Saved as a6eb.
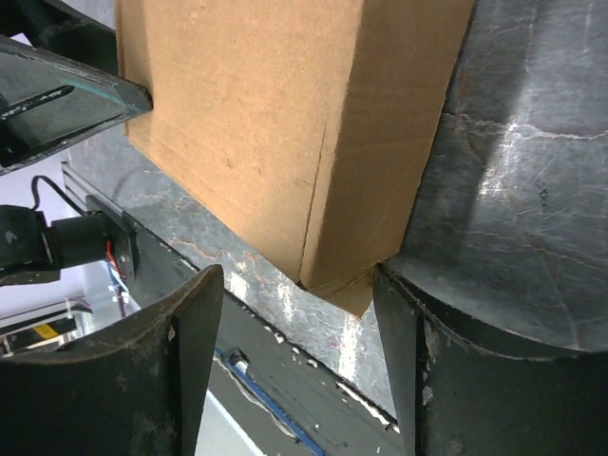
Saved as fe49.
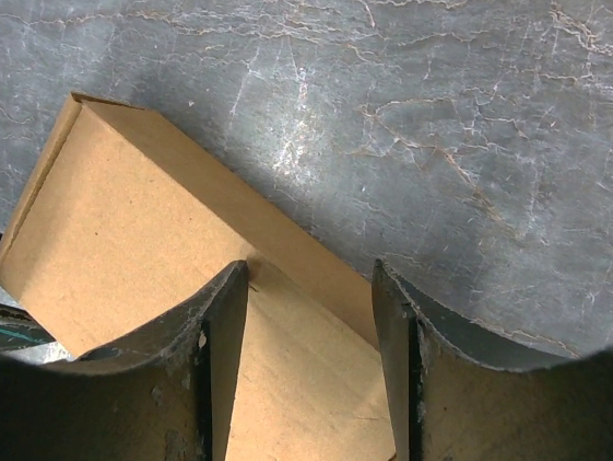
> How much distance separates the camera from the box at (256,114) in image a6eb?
0.123 meters
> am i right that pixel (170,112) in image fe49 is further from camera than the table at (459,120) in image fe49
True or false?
True
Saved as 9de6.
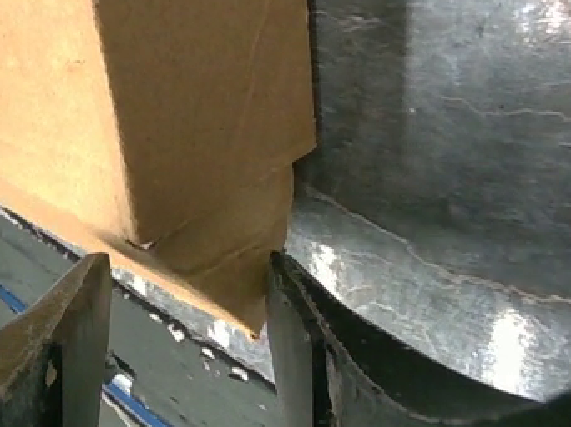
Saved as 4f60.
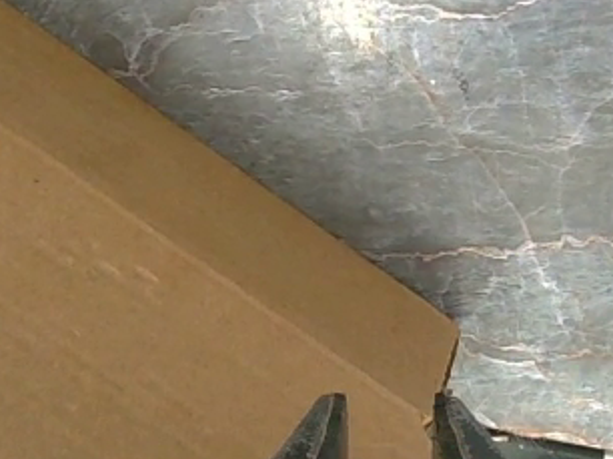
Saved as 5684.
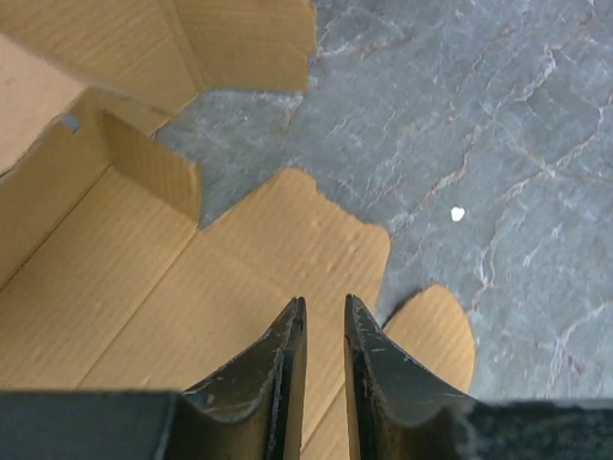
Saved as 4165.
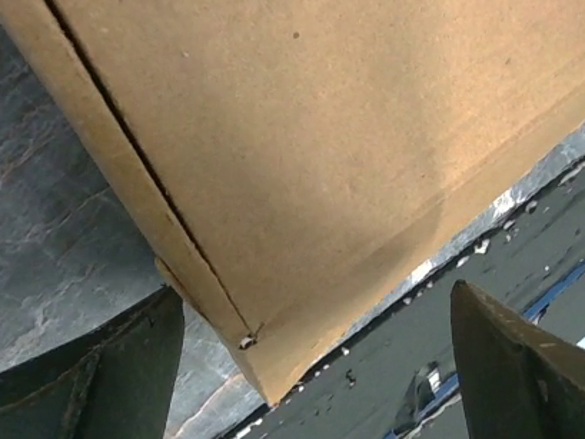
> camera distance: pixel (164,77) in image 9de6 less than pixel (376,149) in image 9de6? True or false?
True
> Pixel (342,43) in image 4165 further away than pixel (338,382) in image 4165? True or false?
False
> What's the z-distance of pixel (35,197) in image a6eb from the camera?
0.458 meters
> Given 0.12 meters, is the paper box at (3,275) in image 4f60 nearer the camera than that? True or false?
False
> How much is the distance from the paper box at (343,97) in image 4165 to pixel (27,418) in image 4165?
0.072 meters
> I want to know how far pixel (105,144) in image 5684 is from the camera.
0.201 meters
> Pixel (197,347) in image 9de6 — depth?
0.224 meters
